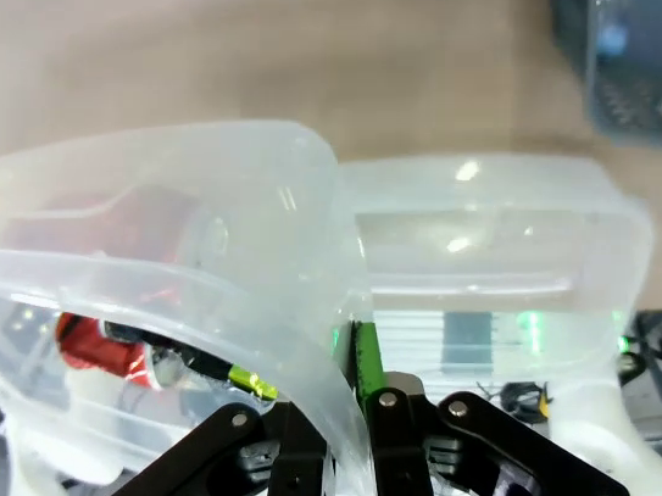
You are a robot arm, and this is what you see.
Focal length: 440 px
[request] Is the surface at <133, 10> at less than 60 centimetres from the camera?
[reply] Yes
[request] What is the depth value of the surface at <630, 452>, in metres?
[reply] 0.398
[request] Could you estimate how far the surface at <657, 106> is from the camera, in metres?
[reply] 0.219
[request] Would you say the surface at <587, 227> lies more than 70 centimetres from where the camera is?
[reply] No
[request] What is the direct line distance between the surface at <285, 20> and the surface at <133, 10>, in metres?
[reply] 0.145
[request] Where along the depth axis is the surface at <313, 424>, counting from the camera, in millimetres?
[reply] 103
